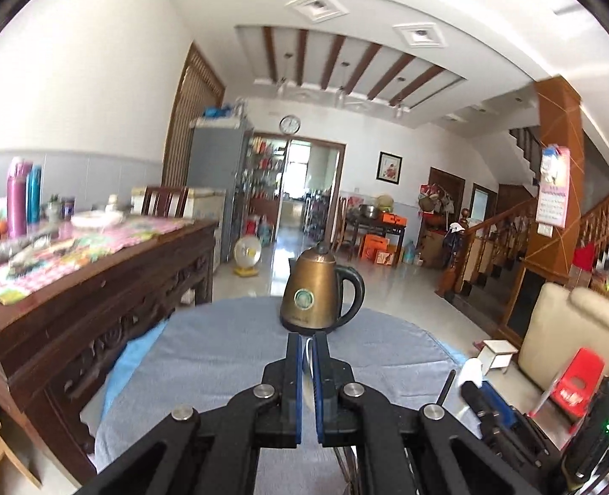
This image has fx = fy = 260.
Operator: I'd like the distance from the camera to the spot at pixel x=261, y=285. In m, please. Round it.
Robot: 2.64 meters
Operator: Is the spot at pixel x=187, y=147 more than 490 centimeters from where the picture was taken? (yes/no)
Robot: no
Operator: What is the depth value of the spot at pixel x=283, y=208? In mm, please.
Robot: 5127 millimeters
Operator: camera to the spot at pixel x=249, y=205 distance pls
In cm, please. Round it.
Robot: 467 centimeters
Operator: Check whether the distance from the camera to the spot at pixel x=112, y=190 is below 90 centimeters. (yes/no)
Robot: no
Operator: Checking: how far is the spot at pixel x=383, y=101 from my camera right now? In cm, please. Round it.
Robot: 376 centimeters
